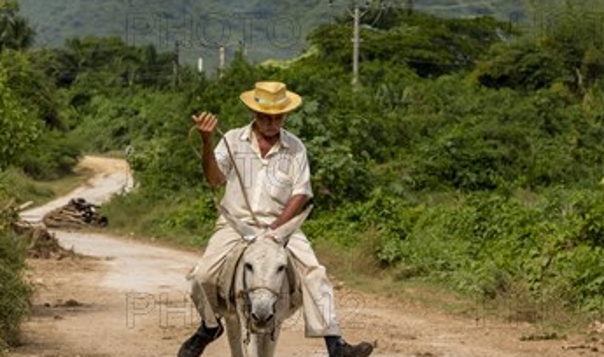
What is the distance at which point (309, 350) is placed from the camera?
720 inches

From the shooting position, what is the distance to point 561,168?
44.5 m

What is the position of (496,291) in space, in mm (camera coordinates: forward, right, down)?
(22599, 2537, 1474)

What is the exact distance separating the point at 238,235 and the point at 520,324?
31.7 ft

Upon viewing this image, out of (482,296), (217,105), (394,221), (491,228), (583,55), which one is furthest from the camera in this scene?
(583,55)

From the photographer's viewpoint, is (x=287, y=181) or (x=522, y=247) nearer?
(x=287, y=181)

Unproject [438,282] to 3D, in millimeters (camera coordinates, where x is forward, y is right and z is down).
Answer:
(26051, 2056, 1568)

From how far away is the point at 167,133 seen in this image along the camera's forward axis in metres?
55.1

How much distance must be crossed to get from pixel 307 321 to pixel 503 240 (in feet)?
50.0

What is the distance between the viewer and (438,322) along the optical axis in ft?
71.5

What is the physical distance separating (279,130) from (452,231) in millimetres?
17505

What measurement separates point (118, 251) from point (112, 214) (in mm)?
12630

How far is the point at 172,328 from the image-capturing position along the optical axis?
21120mm

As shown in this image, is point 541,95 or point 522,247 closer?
point 522,247

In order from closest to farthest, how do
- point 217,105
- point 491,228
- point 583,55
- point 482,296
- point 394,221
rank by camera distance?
point 482,296 < point 491,228 < point 394,221 < point 217,105 < point 583,55

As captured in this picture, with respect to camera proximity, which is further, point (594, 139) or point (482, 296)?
point (594, 139)

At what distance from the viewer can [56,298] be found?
26.3m

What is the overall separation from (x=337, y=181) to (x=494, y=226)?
33.0ft

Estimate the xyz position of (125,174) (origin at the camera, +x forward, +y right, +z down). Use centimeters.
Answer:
(7729, -790, -20)

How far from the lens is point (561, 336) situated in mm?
19335

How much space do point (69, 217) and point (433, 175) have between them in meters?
13.9

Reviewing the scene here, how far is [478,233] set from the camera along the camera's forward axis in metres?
28.2

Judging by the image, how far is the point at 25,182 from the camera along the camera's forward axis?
6535cm
